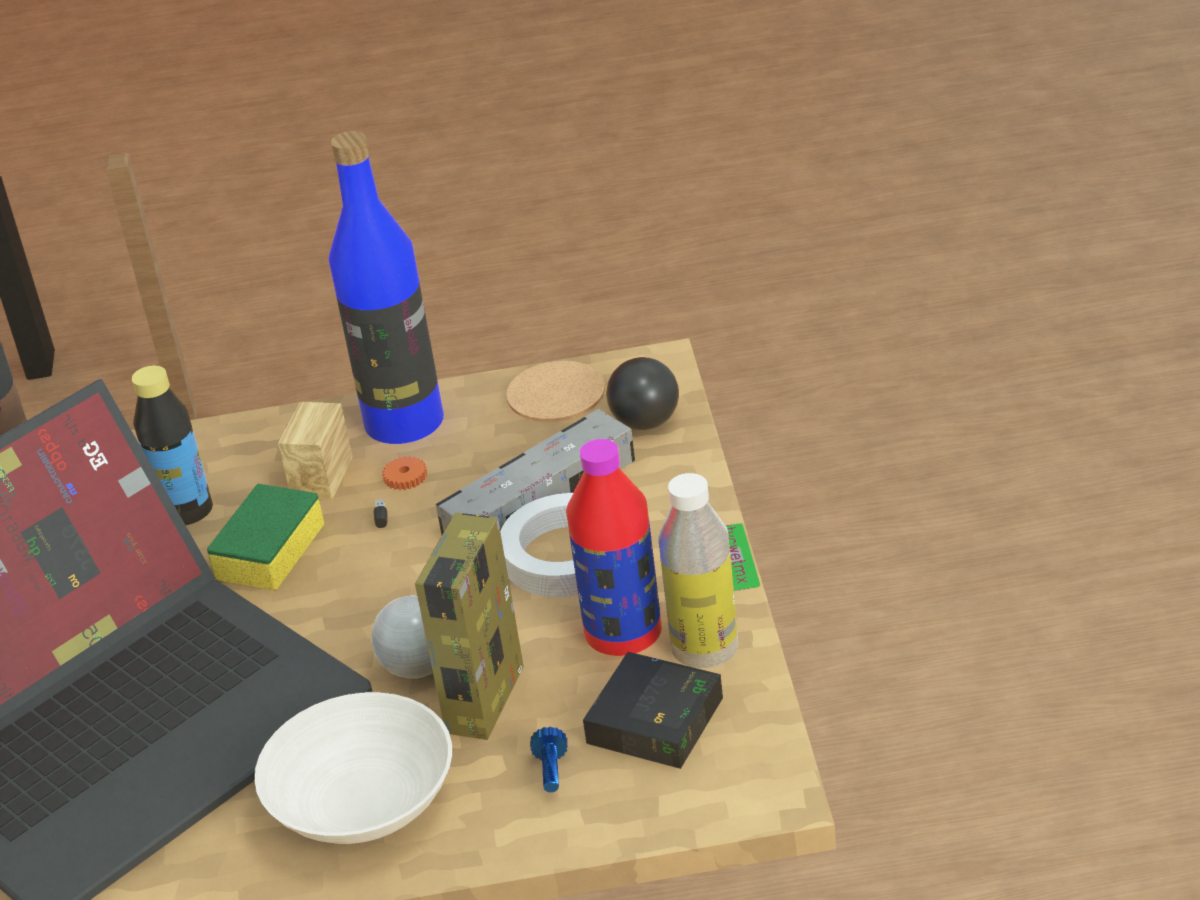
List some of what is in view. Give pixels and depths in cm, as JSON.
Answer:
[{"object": "ball", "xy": [642, 393], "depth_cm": 199.4}]

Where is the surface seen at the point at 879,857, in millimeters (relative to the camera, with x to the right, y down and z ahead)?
(322, 469, 2553)

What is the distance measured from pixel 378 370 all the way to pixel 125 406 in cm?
153.6

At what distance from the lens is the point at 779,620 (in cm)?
289.5

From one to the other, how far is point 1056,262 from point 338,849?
2.134 m

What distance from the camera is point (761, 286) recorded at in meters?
3.530

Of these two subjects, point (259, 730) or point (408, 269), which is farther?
point (408, 269)

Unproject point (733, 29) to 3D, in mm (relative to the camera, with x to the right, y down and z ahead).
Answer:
(256, -806, 4253)

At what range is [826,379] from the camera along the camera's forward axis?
3310 millimetres

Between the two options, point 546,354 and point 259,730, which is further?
point 546,354

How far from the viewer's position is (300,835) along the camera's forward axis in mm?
1676

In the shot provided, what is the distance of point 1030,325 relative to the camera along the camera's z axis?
132.48 inches

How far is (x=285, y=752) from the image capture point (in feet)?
5.601

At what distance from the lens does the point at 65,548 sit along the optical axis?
1.842 m

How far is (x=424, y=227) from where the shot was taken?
3.787 m

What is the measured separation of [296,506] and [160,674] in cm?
20.6

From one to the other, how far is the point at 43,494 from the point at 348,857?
42.4 cm

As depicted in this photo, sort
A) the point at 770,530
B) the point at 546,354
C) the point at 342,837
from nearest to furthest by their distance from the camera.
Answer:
the point at 342,837 → the point at 770,530 → the point at 546,354
